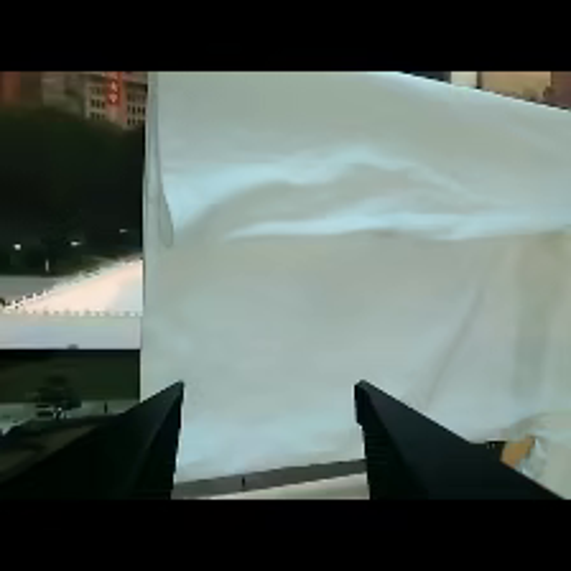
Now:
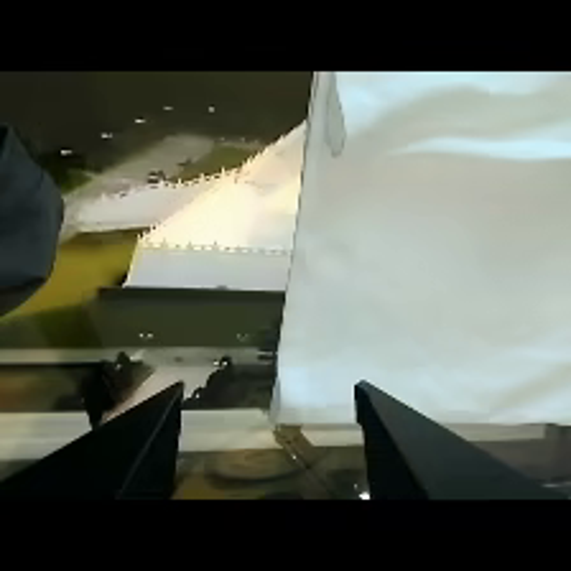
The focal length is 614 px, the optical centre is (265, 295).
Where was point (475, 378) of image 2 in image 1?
[318, 421]
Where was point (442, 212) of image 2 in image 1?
[268, 283]
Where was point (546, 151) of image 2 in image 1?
[348, 227]
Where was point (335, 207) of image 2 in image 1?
[175, 288]
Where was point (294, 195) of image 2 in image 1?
[138, 280]
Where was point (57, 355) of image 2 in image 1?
out of view
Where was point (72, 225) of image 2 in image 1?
out of view
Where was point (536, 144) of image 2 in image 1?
[339, 221]
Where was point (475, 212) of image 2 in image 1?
[296, 281]
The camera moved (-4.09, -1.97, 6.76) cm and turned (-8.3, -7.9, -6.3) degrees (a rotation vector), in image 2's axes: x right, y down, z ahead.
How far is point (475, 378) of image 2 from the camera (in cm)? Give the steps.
Match in image 1: (318, 421)
Lens distortion: small
Without the rotation = (318, 421) rotated by (8.3, 7.9, 6.3) degrees = (393, 342)
Parallax in x = 393 − 475 = -82 px
Pixels from centre = 393 − 265 = 128 px
Depth = (focal length × move right − pixels from centre × move ahead) ÷ parallax = (614 × (-4.09) − 128 × 6.76) ÷ (-82) = (-2511.26 − 865.28) ÷ (-82) = -3376.54 ÷ (-82) = 41.2 cm
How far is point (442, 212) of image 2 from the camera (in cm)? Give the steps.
Match in image 1: (268, 283)
Lens distortion: small
Without the rotation = (268, 283) rotated by (8.3, 7.9, 6.3) degrees = (360, 198)
Parallax in x = 360 − 442 = -82 px
Pixels from centre = 360 − 265 = 95 px
Depth = (focal length × move right − pixels from centre × move ahead) ÷ parallax = (614 × (-4.09) − 95 × 6.76) ÷ (-82) = (-2511.26 − 642.2) ÷ (-82) = -3153.46 ÷ (-82) = 38.5 cm
